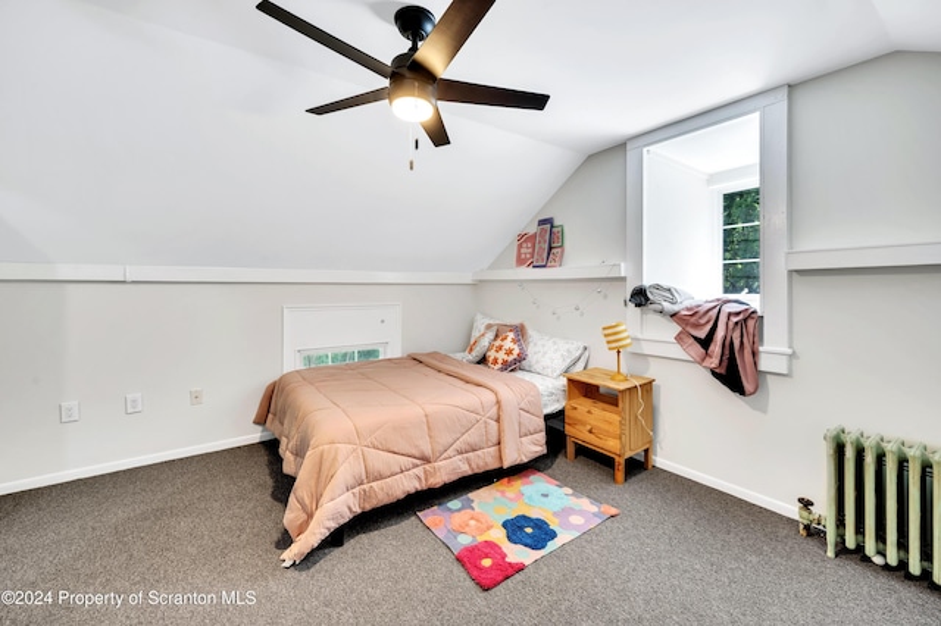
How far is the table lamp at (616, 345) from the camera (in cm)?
270.7
